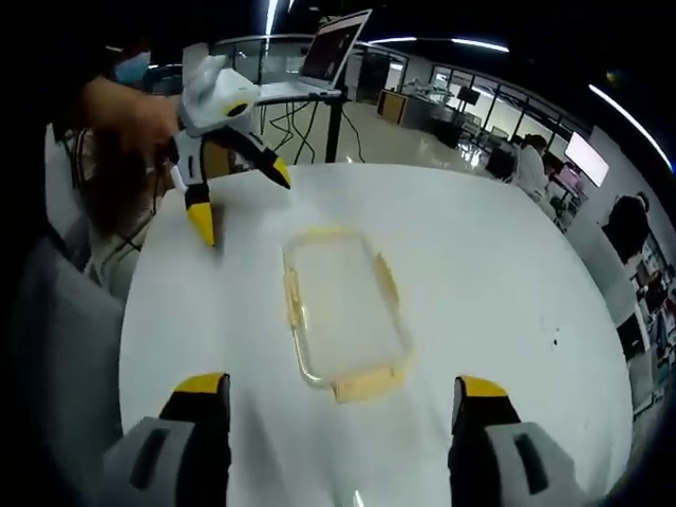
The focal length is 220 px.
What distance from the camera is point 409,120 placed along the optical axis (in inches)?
130.84

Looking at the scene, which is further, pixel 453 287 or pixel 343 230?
pixel 343 230

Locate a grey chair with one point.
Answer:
(53, 349)

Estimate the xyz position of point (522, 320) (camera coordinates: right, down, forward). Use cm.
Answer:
(27.1, 7.4, 24.1)

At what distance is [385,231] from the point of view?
31.4 cm

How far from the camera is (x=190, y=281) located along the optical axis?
221mm

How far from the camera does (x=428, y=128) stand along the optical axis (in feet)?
11.252

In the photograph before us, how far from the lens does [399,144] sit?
263.6cm

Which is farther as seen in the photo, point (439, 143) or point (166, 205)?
point (439, 143)

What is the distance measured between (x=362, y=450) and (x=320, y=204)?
0.326 meters

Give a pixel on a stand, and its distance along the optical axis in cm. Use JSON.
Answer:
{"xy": [334, 129], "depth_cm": 62.0}

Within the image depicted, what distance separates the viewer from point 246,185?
357mm

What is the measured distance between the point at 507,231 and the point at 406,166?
0.291m

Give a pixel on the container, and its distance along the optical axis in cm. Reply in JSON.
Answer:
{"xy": [340, 312], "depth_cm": 22.4}

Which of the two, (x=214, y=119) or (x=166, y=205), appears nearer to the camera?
(x=214, y=119)

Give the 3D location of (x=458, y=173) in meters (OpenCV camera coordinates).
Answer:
(0.355, -0.288, 0.548)

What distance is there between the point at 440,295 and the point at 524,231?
39.5 cm

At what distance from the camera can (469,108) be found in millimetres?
2903

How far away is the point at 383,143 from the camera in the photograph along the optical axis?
2.537m

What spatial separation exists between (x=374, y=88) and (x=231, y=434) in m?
5.499
